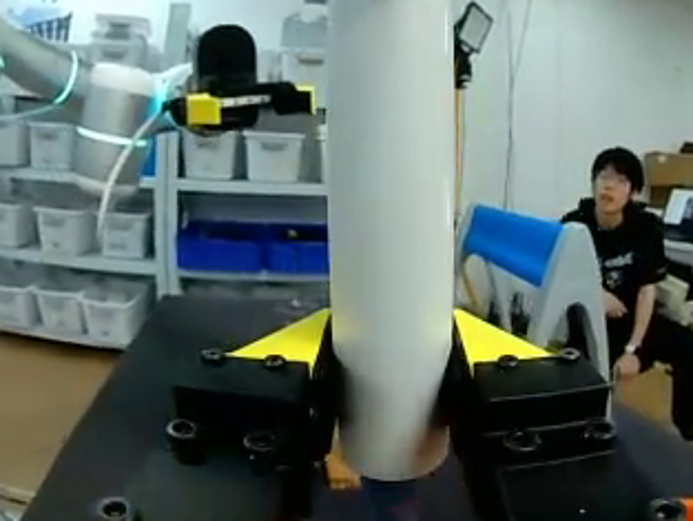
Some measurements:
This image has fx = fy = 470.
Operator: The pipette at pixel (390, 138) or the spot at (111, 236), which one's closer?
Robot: pipette at pixel (390, 138)
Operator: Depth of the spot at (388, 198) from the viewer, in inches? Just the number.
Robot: 3.2
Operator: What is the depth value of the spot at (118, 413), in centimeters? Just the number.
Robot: 53.5
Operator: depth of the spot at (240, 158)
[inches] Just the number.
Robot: 88.8
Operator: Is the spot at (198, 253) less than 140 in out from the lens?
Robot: Yes.
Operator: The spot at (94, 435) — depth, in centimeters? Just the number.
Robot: 47.7
